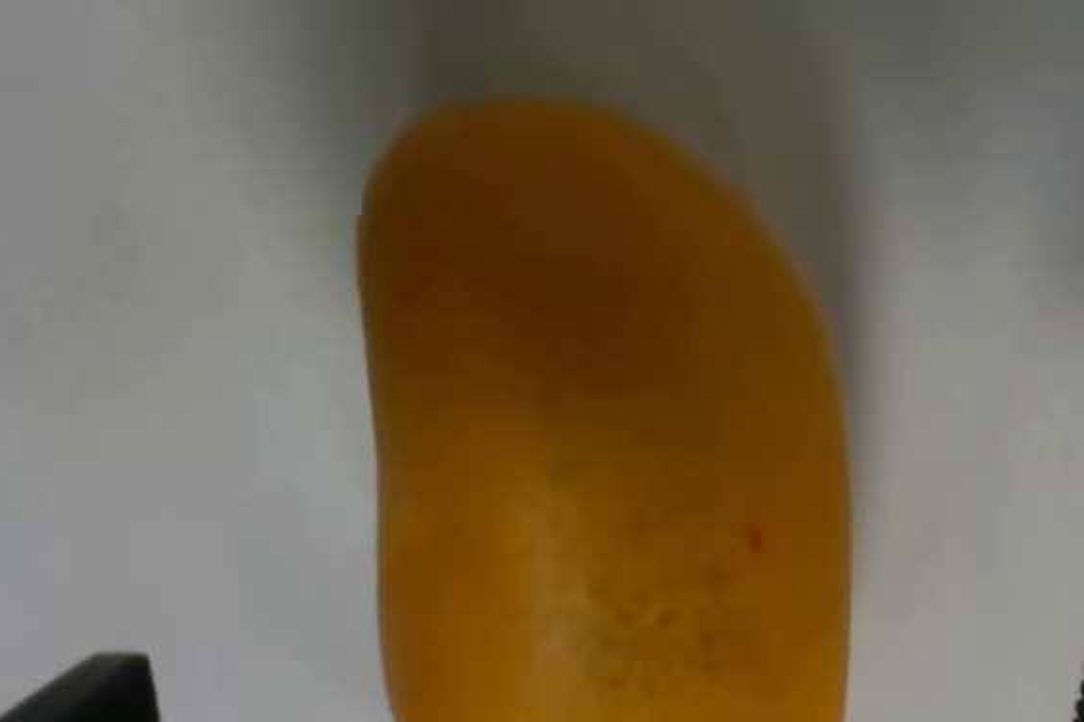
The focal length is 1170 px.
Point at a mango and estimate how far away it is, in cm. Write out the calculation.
Location: (608, 490)
Endpoints: (382, 510), (846, 483)
Span in the image = sqrt((846 - 382)^2 + (510 - 483)^2) = 465 px
Real span ≈ 5.2 cm
Distance from the camera = focal length * real span / span in the image = 1170 * 5.2 / 465 = 13.1 cm
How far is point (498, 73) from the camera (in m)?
0.156
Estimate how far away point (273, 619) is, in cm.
19.3
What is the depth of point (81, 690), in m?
0.103
